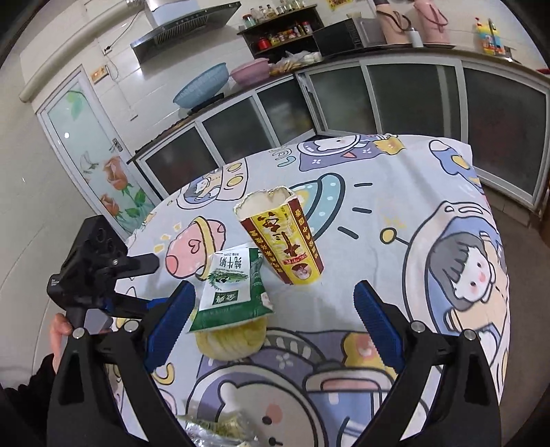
How long would a straight line from the yellow bag roll at (234, 339) to the cartoon tablecloth at (395, 192) be, in inches? Roughly is fine.
=> 12 in
What's the spatial distance between the green milk pouch at (234, 285) and point (282, 386), in inches? Roughly is fine.
=> 5 in
How much is the distance from point (330, 110) to point (158, 383), in inches? Roughly is fine.
=> 68 in
